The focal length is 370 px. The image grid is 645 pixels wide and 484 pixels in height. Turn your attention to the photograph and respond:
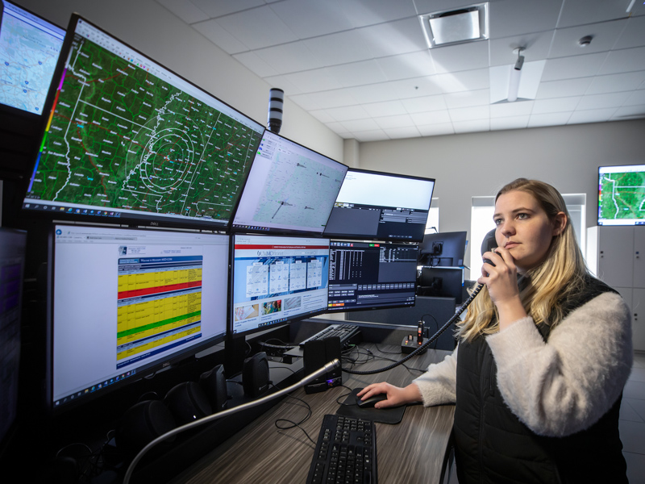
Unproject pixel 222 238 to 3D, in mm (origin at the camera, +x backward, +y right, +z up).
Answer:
(-1158, -314, 11)

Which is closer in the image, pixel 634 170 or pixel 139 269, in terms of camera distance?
pixel 139 269

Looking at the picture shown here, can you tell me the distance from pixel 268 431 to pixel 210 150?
0.82m

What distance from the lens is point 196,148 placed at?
1078 millimetres

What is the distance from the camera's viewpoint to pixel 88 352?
30.1 inches

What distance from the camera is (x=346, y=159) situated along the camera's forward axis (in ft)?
21.4

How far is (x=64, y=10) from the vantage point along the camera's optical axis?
233 centimetres

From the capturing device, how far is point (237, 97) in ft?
12.8

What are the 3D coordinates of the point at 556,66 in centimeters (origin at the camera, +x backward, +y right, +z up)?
(-377, 238, 179)

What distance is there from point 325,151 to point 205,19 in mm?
2867

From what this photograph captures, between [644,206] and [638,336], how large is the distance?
1696 millimetres

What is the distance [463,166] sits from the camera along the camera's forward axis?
19.7ft

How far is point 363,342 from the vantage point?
1918mm

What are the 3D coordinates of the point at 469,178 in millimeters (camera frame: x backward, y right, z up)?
(-5969, 2374, 1021)

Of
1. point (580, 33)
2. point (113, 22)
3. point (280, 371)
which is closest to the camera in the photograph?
point (280, 371)

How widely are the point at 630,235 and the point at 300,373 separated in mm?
5183

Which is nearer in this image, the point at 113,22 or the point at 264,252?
the point at 264,252

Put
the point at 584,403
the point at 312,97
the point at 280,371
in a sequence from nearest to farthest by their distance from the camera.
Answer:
1. the point at 584,403
2. the point at 280,371
3. the point at 312,97

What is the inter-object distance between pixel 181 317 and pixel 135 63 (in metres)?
0.63

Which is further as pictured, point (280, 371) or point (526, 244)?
point (280, 371)

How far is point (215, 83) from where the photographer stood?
3.60 meters

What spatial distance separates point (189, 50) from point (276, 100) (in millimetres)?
2150

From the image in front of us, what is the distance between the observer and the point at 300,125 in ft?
16.8
